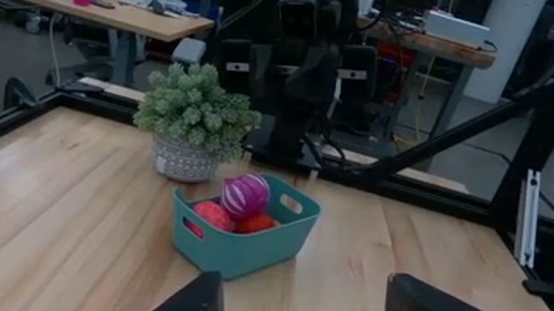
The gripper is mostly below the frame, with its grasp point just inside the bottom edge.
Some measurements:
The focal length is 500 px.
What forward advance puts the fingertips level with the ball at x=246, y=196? 39.6 cm
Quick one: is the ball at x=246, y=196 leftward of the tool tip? Yes
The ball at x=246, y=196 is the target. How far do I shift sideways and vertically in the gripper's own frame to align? 2.6 cm to the left, 10.5 cm down
